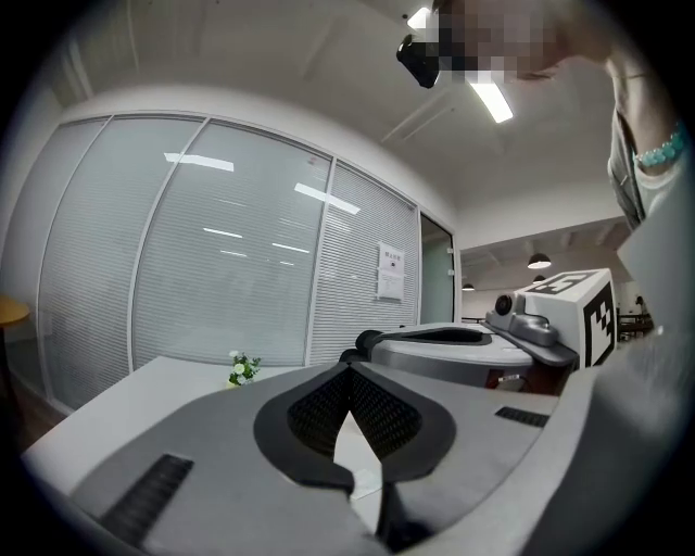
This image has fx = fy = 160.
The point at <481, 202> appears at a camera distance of 2.02 meters.
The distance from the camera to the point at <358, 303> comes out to 1.25 meters.
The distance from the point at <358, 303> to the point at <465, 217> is 2.36 meters.
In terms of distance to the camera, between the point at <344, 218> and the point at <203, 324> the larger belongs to the point at <344, 218>.
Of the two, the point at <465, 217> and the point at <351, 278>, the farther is the point at <465, 217>.
